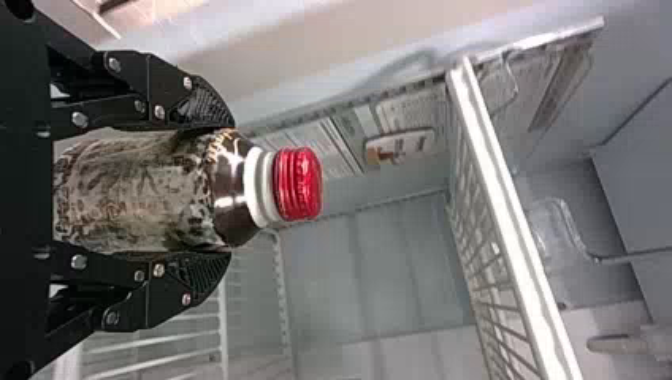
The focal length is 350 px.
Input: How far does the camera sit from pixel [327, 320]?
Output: About 52.7 cm.
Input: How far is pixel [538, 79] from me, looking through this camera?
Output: About 27.7 cm.
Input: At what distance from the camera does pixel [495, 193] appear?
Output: About 17.9 cm.
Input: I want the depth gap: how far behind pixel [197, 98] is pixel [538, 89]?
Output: About 14.7 cm.
